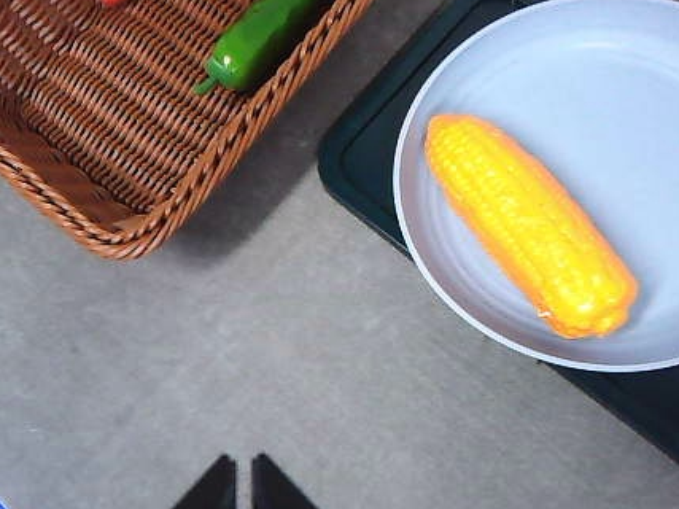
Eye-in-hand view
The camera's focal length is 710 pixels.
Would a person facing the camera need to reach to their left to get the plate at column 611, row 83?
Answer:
yes
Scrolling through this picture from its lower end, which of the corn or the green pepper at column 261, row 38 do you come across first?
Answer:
the corn
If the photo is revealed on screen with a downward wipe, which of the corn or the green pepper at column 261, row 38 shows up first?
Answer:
the green pepper
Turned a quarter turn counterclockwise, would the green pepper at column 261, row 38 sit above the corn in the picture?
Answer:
no
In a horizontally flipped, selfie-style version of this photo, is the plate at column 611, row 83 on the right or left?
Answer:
left
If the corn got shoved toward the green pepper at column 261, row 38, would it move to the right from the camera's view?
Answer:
no
